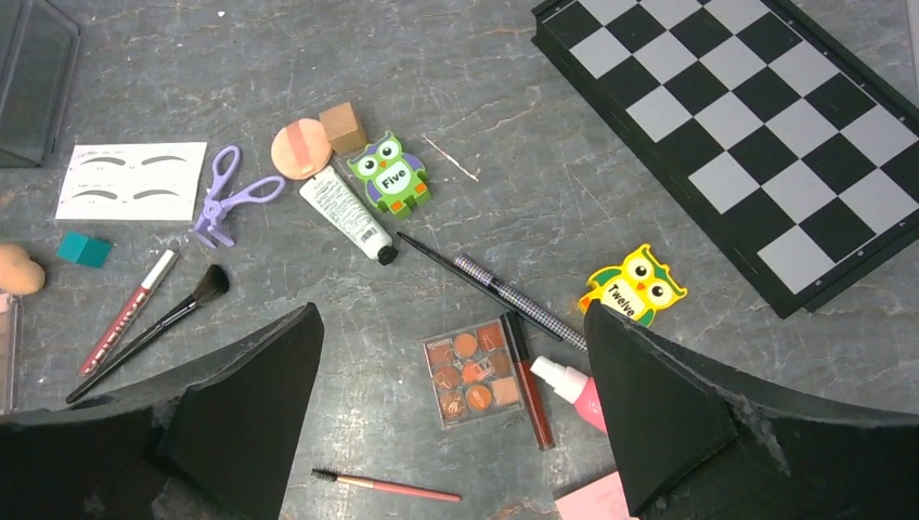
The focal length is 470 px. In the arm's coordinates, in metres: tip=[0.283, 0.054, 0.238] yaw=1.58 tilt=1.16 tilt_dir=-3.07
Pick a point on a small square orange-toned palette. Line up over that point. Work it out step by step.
Small square orange-toned palette: at (470, 375)
Going straight down, the gripper lands at: (498, 359)
Offset right in the image ≈ -0.022 m
Offset up in the image ≈ -0.012 m
Image right, in the arm's axes = (cos(yaw), sin(yaw)) = (cos(1.58), sin(1.58)) = (-0.009, 1.000)
Image up, in the arm's axes = (-sin(yaw), cos(yaw)) = (-1.000, -0.009)
Move = offset right × image right + offset up × image up = -0.022 × (-0.009, 1.000) + (-0.012) × (-1.000, -0.009) = (0.012, -0.022) m
Target = tip + move = (0.283, 0.054) + (0.012, -0.022) = (0.295, 0.032) m
Distance to move = √(0.012² + (-0.022)²) = 0.025 m
Already lined up (within 0.02 m)? 0.025 ≥ 0.02, so no
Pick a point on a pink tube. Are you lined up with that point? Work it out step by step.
Pink tube: at (574, 392)
Going straight down, the gripper lands at: (498, 359)
Offset right in the image ≈ 0.055 m
Offset up in the image ≈ -0.026 m
Image right, in the arm's axes = (cos(yaw), sin(yaw)) = (cos(1.58), sin(1.58)) = (-0.009, 1.000)
Image up, in the arm's axes = (-sin(yaw), cos(yaw)) = (-1.000, -0.009)
Move = offset right × image right + offset up × image up = 0.055 × (-0.009, 1.000) + (-0.026) × (-1.000, -0.009) = (0.026, 0.055) m
Target = tip + move = (0.283, 0.054) + (0.026, 0.055) = (0.309, 0.109) m
Distance to move = √(0.026² + 0.055²) = 0.061 m
Lined up (within 0.02 m)? 0.061 ≥ 0.02, so no
